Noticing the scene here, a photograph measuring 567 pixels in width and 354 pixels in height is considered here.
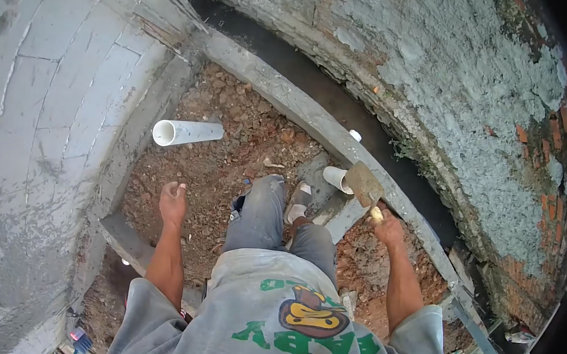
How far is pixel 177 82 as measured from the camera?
942 mm

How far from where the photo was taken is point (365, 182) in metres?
0.664

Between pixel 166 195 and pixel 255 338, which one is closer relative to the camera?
pixel 255 338

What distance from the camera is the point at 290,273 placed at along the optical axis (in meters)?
0.461

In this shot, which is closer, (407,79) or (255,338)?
(255,338)

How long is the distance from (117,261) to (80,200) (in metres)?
1.070

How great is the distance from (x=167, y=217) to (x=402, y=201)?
42.30 inches

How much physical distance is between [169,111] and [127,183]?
0.570 meters

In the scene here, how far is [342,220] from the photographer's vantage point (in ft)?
3.469

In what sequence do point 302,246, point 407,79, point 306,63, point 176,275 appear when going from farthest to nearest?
point 306,63 > point 407,79 > point 302,246 > point 176,275

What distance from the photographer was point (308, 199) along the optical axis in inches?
47.56

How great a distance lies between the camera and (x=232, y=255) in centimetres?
47.8

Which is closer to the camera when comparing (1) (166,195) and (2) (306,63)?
(1) (166,195)

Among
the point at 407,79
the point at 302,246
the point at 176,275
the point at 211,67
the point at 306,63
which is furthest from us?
the point at 306,63

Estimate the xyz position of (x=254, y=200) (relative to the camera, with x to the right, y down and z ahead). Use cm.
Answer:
(-7.9, 6.6, 59.3)

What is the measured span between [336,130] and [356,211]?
0.415 metres

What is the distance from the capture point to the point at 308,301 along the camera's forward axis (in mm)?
326

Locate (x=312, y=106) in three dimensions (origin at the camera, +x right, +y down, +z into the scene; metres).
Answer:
(0.139, -0.323, 0.958)

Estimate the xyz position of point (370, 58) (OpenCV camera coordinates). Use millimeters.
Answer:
(482, -617, 961)

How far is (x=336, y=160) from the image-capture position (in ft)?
3.852

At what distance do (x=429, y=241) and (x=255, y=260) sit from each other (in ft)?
3.779

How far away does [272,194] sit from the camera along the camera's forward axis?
2.076 ft

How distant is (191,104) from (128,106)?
0.370 meters
